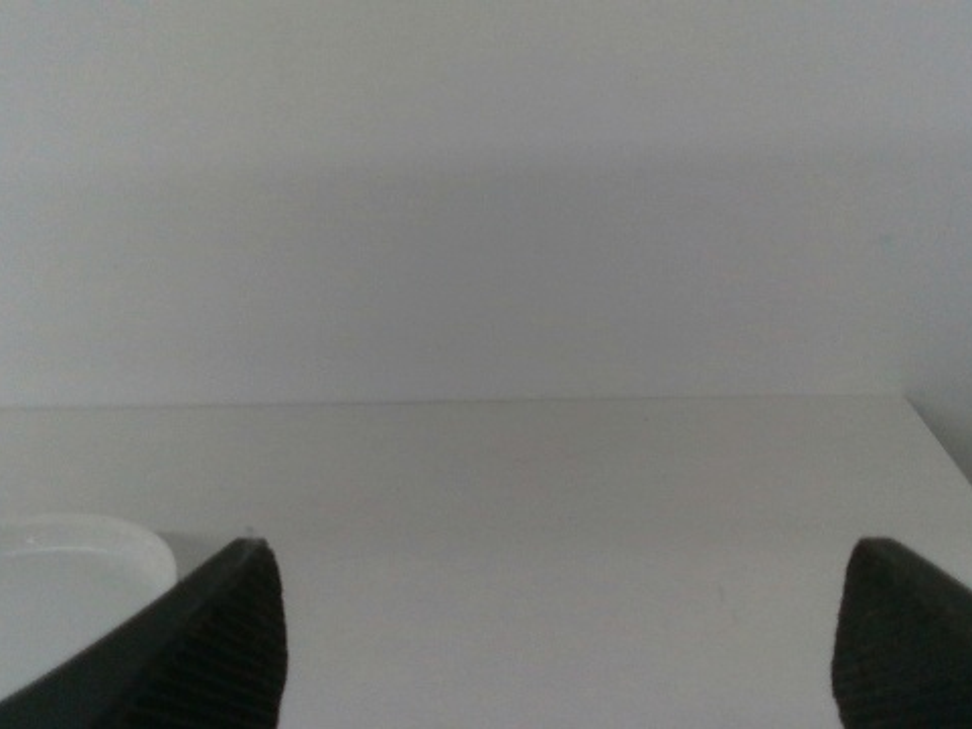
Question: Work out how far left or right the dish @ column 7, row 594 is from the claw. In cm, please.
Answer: Left 25.4 cm.

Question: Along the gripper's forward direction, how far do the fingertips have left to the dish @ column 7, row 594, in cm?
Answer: 28.0 cm.

